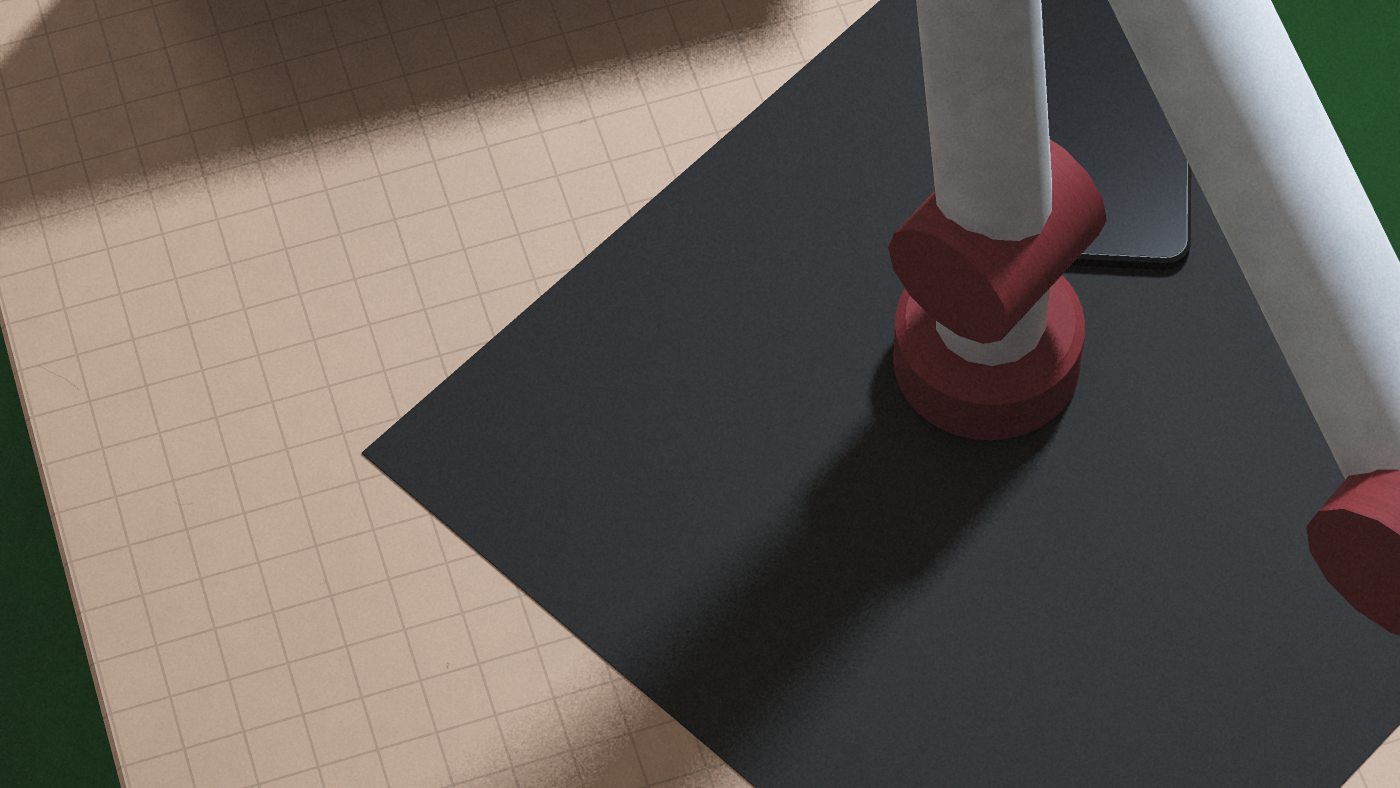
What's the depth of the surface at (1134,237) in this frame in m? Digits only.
1.54
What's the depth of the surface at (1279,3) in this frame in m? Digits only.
2.68
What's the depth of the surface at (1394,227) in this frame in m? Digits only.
2.58
